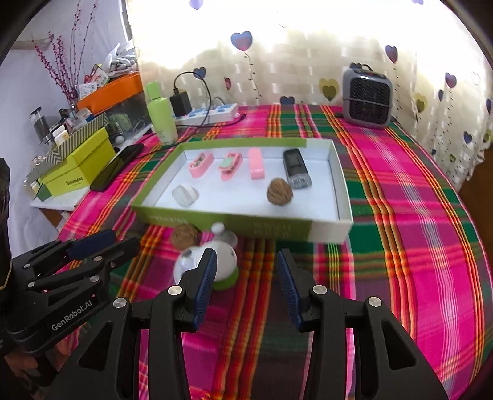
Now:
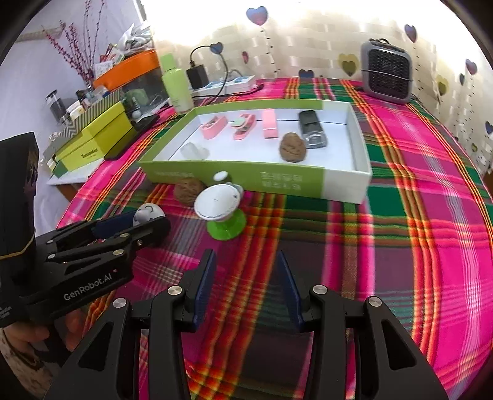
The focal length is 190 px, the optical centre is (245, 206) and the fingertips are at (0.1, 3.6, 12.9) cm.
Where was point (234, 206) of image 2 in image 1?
[233, 264]
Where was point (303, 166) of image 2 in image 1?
[292, 218]
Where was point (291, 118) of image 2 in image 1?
[276, 155]
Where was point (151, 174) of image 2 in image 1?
[144, 216]
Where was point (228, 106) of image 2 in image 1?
[214, 143]
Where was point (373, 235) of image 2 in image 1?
[354, 271]
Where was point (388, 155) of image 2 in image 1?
[368, 190]
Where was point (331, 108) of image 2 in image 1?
[314, 146]
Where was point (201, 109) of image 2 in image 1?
[188, 145]
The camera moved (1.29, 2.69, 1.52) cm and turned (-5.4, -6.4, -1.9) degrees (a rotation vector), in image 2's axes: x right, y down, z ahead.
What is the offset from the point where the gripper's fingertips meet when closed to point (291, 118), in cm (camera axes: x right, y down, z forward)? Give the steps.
In image 1: (276, 155)
Lens distortion: too large to triangulate
Depth by eye ≈ 24.2 cm
Right of the camera ≈ 6.6 cm
Down from the camera ≈ -12.5 cm
Offset = (right, down, depth) − fingertips = (6.6, -12.5, 24.2) − (0.1, 3.6, 12.9) = (6.5, -16.1, 11.3) cm
Would closing now pinch that exact spot? no
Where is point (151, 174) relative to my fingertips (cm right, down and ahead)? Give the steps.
In image 1: (144, 216)
Lens distortion: too large to triangulate
Depth by eye ≈ 20.7 cm
Right of the camera ≈ -11.2 cm
Down from the camera ≈ -3.9 cm
Offset = (right, down, depth) − fingertips = (-11.2, -3.9, 20.7) − (0.1, 3.6, 12.9) = (-11.3, -7.5, 7.8) cm
Would closing now pinch that exact spot? no
